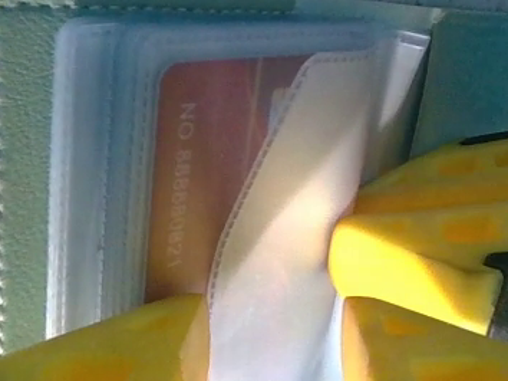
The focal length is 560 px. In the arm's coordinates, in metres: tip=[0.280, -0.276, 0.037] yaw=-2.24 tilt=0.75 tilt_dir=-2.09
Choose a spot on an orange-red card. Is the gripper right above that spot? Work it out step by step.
Orange-red card: at (210, 150)
Where the gripper would land: (225, 287)
Gap right in the image ≈ -0.002 m
Gap up in the image ≈ 0.029 m
Image right, in the arm's axes = (cos(yaw), sin(yaw)) = (cos(-2.24), sin(-2.24)) = (-0.620, -0.784)
Image up, in the arm's axes = (-sin(yaw), cos(yaw)) = (0.784, -0.620)
Move = gap right · image right + gap up · image up = -0.002 · (-0.620, -0.784) + 0.029 · (0.784, -0.620) = (0.024, -0.016) m
New position = tip + move = (0.280, -0.276) + (0.024, -0.016) = (0.304, -0.292) m
Distance to move = √(0.024² + (-0.016)²) = 0.029 m
Lined up (within 0.02 m)? 0.029 ≥ 0.02, so no
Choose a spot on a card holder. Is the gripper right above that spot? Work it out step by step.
Card holder: at (23, 150)
Where the gripper would land: (225, 287)
Gap right in the image ≈ -0.029 m
Gap up in the image ≈ 0.035 m
Image right, in the arm's axes = (cos(yaw), sin(yaw)) = (cos(-2.24), sin(-2.24)) = (-0.620, -0.784)
Image up, in the arm's axes = (-sin(yaw), cos(yaw)) = (0.784, -0.620)
Move = gap right · image right + gap up · image up = -0.029 · (-0.620, -0.784) + 0.035 · (0.784, -0.620) = (0.045, 0.001) m
New position = tip + move = (0.280, -0.276) + (0.045, 0.001) = (0.325, -0.275) m
Distance to move = √(0.045² + 0.001²) = 0.045 m
Lined up (within 0.02 m)? 0.045 ≥ 0.02, so no
